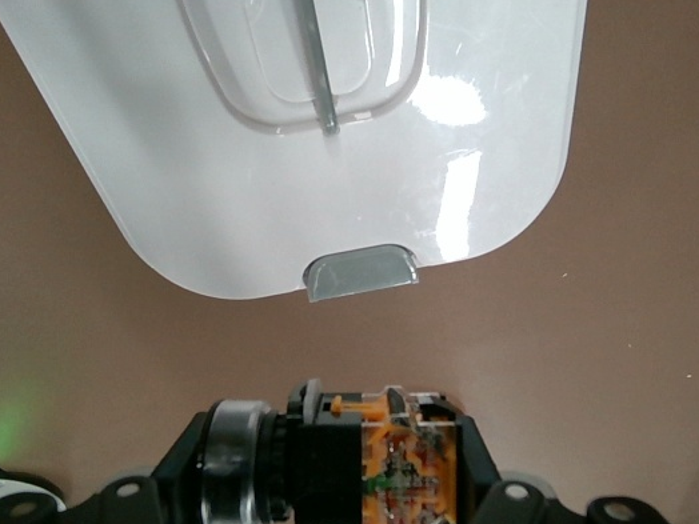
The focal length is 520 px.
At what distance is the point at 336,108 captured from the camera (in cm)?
23.1

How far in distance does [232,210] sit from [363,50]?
98mm

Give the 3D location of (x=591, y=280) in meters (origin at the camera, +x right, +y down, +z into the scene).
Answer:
(0.249, 0.019, 0.521)

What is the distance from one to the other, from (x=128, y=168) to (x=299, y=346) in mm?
335

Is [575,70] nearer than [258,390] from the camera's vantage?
Yes

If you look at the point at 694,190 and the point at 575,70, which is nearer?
the point at 575,70

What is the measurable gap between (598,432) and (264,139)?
26.46 inches

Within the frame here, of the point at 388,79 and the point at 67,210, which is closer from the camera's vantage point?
the point at 388,79

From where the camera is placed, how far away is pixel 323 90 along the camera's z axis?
0.223 metres

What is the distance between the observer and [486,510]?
105 millimetres

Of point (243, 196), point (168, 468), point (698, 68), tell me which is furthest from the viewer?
point (698, 68)

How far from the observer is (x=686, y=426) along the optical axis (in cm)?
71.5

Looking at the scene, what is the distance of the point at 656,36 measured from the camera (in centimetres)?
37.2

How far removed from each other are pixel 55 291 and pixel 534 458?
640mm

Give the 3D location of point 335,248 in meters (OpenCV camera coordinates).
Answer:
(-0.007, -0.007, 0.277)

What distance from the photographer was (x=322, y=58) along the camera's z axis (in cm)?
21.5

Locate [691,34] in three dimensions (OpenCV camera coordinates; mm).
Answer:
(256, -171, 373)

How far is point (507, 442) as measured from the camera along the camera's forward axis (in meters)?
0.696

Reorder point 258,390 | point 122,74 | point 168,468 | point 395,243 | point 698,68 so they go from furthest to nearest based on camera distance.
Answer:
point 258,390, point 698,68, point 395,243, point 122,74, point 168,468

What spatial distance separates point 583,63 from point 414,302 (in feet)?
0.851

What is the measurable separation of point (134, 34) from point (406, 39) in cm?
10.9

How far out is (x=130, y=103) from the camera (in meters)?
0.219

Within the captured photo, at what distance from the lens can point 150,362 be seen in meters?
0.540
